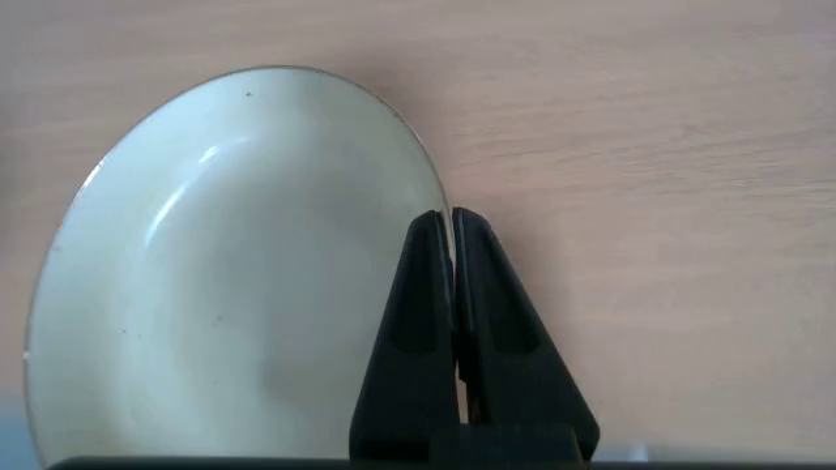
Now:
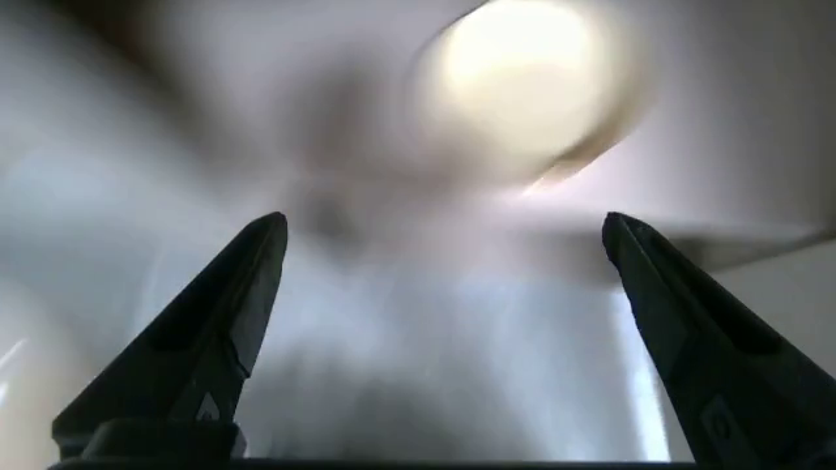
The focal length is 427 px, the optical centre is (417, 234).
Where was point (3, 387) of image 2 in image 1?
out of view
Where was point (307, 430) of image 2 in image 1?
out of view
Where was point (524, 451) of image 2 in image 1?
out of view
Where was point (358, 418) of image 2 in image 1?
out of view
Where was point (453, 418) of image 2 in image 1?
out of view
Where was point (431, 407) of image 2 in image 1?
out of view
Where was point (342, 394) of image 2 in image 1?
out of view
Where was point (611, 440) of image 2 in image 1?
out of view
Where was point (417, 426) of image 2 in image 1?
out of view
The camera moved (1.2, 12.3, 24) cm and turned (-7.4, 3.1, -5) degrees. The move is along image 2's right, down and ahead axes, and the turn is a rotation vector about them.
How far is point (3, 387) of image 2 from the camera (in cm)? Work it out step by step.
In image 1: out of view, so can't triangulate
Depth by eye ≈ 54.1 cm
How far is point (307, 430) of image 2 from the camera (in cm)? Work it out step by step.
In image 1: out of view, so can't triangulate
Depth by eye ≈ 69.9 cm
